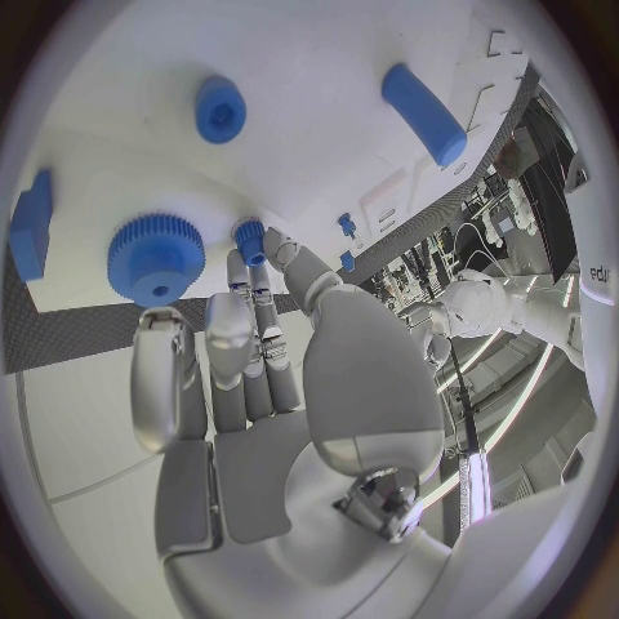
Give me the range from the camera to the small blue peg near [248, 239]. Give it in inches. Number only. 4.5
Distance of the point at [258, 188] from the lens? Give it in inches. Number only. 3.6
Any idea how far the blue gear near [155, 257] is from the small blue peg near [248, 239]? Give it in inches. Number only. 2.4
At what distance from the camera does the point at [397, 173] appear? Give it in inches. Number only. 5.3
